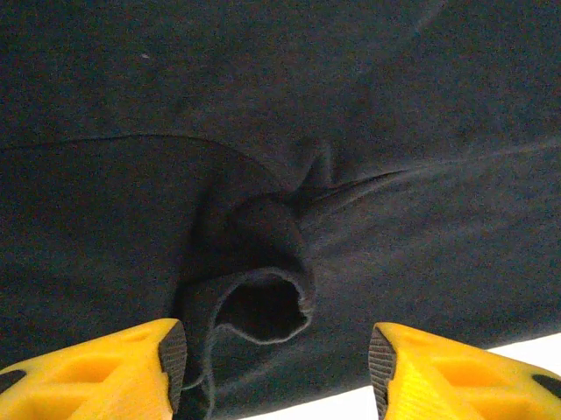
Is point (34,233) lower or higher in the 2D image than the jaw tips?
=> higher
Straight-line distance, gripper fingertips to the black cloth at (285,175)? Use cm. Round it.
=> approx 8 cm
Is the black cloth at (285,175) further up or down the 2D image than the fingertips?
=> up
